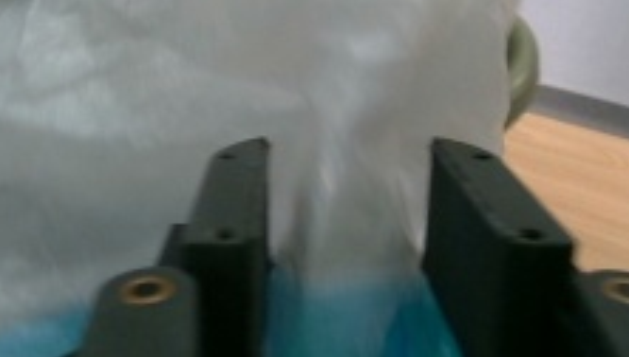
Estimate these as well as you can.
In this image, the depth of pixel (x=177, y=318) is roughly 6cm.
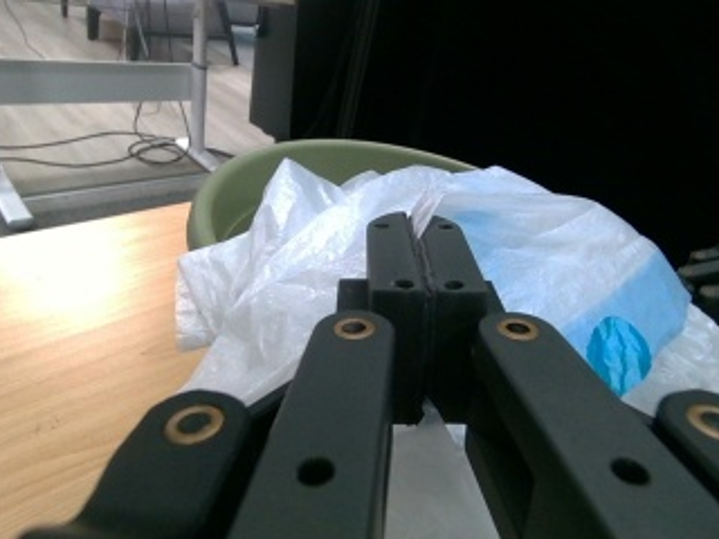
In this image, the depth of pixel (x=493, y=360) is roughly 7cm.
